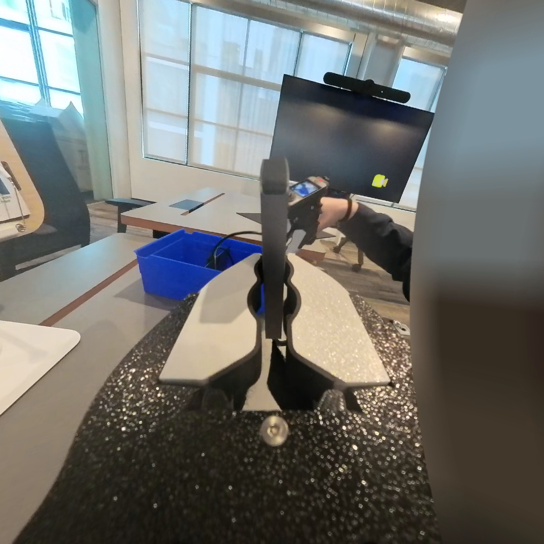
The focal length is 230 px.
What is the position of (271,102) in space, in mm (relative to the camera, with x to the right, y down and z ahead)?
(-15, -2613, 3523)

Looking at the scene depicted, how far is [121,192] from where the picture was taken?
3.762 metres

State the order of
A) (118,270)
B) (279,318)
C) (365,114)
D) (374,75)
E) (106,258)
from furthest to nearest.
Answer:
(374,75) > (365,114) > (106,258) > (118,270) > (279,318)

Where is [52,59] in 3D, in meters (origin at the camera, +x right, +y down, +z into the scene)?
(-3.104, -3.000, 3.225)

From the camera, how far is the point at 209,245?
0.660 m

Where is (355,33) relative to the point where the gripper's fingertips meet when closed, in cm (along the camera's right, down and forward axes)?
(113.8, -323.5, 296.1)

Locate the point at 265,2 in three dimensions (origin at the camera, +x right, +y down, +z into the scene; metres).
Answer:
(-0.076, -3.070, 2.596)

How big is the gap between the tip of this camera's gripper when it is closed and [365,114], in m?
2.984

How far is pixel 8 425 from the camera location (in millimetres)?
252

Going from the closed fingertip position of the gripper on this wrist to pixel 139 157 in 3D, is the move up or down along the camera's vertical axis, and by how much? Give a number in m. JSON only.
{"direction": "up", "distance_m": 1.886}

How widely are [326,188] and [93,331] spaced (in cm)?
48.4

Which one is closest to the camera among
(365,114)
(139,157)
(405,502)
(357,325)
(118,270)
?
(405,502)

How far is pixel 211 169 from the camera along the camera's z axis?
392.0 cm

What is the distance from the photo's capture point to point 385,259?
0.494m

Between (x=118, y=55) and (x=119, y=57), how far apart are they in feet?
0.114

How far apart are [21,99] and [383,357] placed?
5.635 m

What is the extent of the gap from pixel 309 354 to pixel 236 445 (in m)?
0.032

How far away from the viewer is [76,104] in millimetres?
3377

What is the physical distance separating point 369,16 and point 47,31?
4204 mm

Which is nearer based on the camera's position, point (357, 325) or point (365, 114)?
point (357, 325)

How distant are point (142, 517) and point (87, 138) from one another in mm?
4613

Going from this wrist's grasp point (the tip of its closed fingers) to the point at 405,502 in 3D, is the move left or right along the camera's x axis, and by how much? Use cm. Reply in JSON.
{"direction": "right", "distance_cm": 2.3}

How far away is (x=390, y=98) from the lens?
7.558ft

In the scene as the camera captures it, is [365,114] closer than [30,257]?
No

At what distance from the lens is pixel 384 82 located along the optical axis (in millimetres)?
3204

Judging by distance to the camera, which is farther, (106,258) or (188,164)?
(188,164)

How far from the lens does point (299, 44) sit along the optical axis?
3243 millimetres
